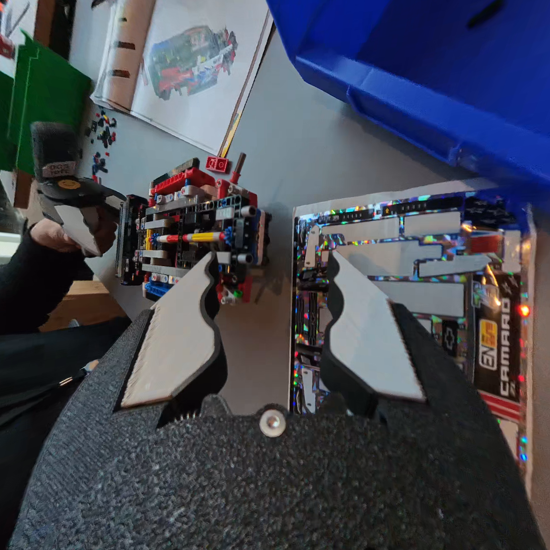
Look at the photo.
Prompt: Which has the larger distance to the camera, the spot at pixel (247, 381) or the spot at pixel (451, 320)? Answer in a sentence.
Response: Between the spot at pixel (247, 381) and the spot at pixel (451, 320), the greater distance from the camera belongs to the spot at pixel (247, 381).

Prompt: If I'm looking through this camera, how far away is the spot at pixel (154, 142)? No need to be exact. Answer in a sentence.
Response: In this image, the depth of the spot at pixel (154, 142) is roughly 39 cm.

Prompt: Tell me the distance from the viewpoint to the spot at pixel (247, 29). No need to be exact. Answer in a sentence.
Response: The spot at pixel (247, 29) is at a depth of 27 cm.

Prompt: Which one is more in the foreground, the spot at pixel (419, 78) or the spot at pixel (499, 310)? Answer in a sentence.
Response: Checking the spot at pixel (419, 78) against the spot at pixel (499, 310), the one with less depth is the spot at pixel (499, 310).

Prompt: Can you tell how far the spot at pixel (65, 177) is from the camera? No need to be exact. Answer in a sentence.
Response: In this image, the depth of the spot at pixel (65, 177) is roughly 35 cm.

Prompt: distance from the spot at pixel (154, 142) to the spot at pixel (419, 78)? No need to be exact. Answer in a sentence.
Response: Measured point to point, the spot at pixel (154, 142) and the spot at pixel (419, 78) are 39 cm apart.

Prompt: How far do you reckon the spot at pixel (65, 177) is from the spot at pixel (499, 310)? No need to be exact. Answer in a sentence.
Response: The 3D distance between the spot at pixel (65, 177) and the spot at pixel (499, 310) comes to 53 cm.

